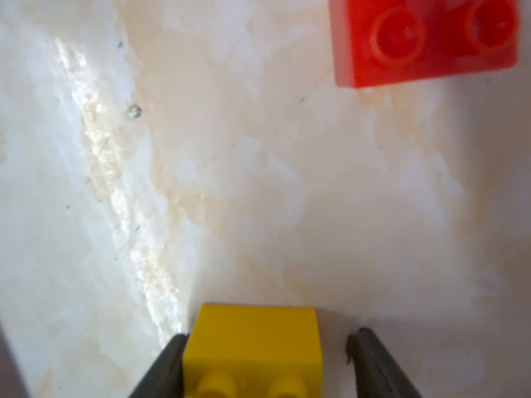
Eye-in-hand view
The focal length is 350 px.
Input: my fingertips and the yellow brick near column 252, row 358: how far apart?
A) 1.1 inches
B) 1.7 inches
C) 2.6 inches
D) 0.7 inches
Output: D
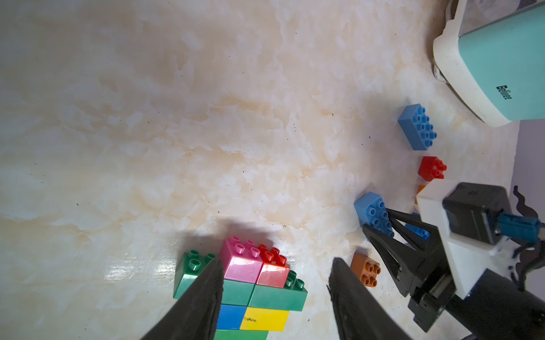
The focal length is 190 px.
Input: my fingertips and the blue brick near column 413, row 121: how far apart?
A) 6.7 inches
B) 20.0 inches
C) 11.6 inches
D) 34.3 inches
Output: C
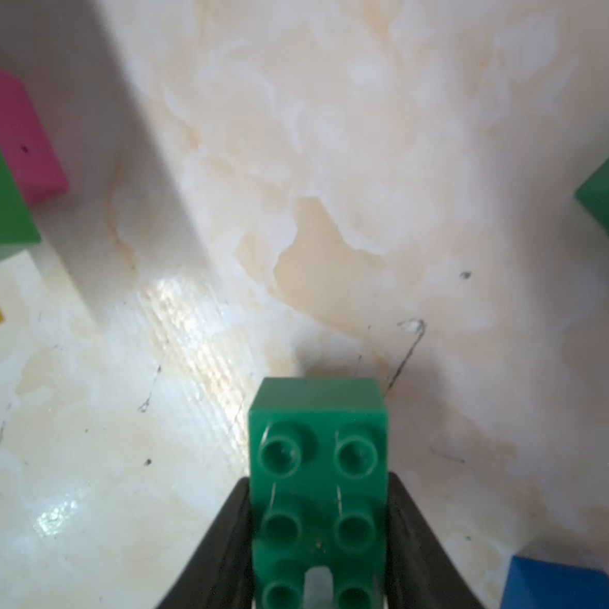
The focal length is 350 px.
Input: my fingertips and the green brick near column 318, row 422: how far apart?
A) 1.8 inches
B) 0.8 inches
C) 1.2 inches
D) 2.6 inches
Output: C
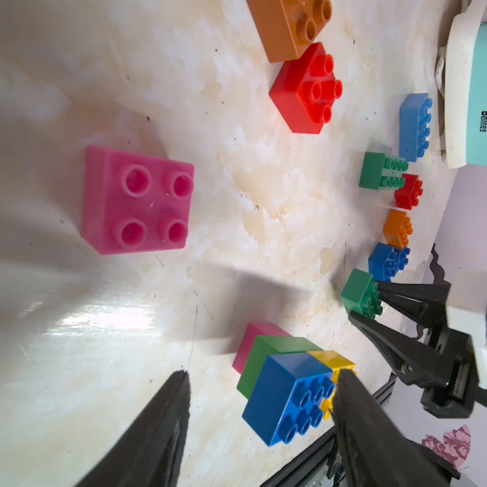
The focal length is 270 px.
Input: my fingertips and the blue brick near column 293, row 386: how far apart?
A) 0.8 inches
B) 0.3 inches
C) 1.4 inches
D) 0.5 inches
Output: C
